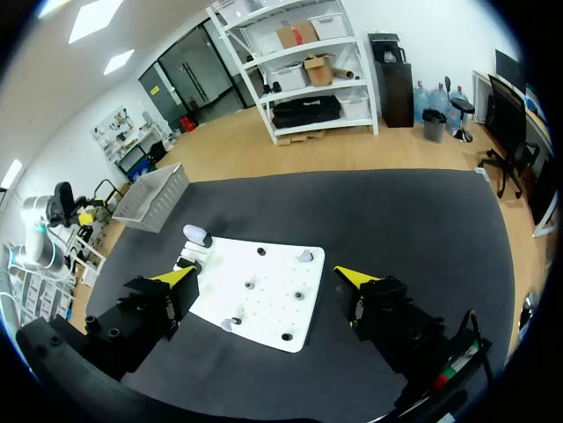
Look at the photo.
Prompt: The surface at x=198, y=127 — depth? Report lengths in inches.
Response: 166.1 in.

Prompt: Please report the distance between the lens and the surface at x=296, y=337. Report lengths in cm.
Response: 19.5 cm.

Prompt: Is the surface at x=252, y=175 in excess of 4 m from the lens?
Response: Nope.

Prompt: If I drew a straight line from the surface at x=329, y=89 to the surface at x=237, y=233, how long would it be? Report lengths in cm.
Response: 197.9 cm.

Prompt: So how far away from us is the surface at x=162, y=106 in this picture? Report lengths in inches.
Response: 143.4 in.

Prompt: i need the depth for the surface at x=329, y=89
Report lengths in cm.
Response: 166.7 cm.

